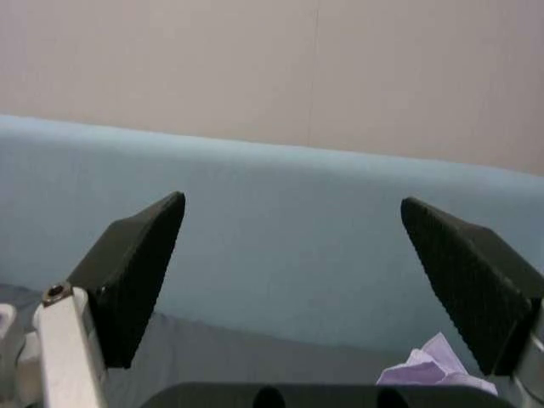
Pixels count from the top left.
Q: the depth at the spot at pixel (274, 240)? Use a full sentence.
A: The estimated depth of the spot at pixel (274, 240) from the camera is 43.4 cm.
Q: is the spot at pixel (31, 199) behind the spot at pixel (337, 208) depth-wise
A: Yes.
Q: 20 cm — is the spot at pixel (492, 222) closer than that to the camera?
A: No.
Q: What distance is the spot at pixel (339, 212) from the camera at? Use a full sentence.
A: The distance between the lens and the spot at pixel (339, 212) is 41.3 cm.
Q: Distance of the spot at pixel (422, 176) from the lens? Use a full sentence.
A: The estimated depth of the spot at pixel (422, 176) from the camera is 40.2 cm.
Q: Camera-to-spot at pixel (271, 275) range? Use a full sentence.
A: In camera coordinates, the spot at pixel (271, 275) has a depth of 44.7 cm.
